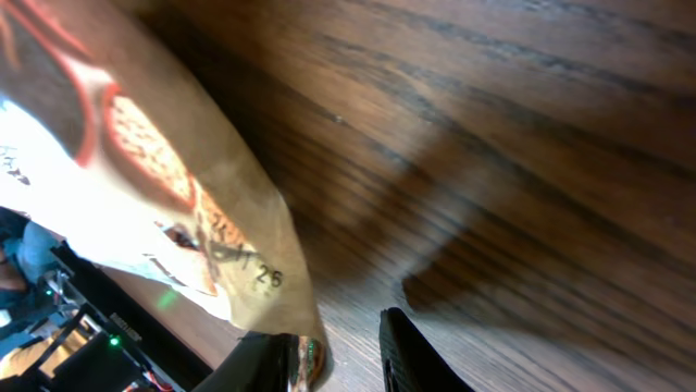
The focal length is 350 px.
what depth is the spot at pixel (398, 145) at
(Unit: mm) Maybe 70 mm.
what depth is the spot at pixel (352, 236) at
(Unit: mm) Maybe 96 mm.
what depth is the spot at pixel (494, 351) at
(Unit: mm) Maybe 89 mm.
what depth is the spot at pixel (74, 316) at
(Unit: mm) Maybe 385 mm.
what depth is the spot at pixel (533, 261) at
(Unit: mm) Maybe 68 mm.
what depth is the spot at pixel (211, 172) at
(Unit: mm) Maybe 73 mm.
